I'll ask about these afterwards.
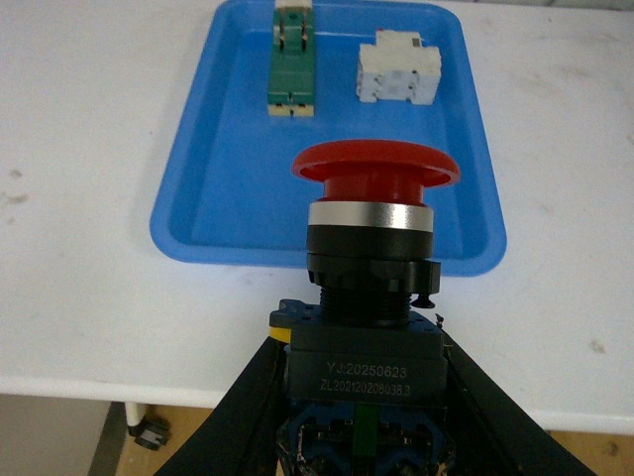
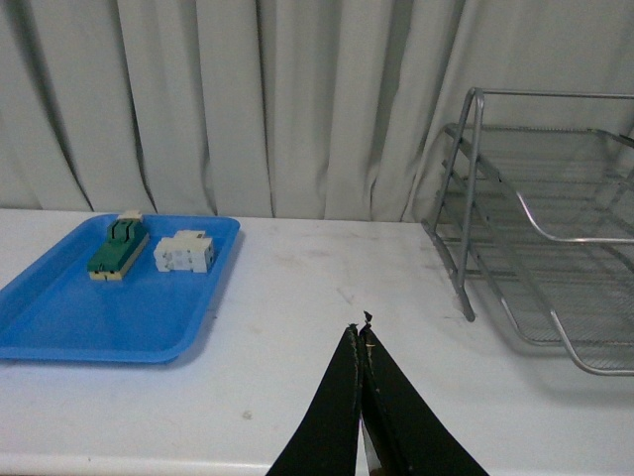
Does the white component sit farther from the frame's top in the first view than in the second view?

No.

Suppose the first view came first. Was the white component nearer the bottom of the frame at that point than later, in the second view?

No.

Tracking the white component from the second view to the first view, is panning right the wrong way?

No.

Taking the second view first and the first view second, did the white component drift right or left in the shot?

Right.

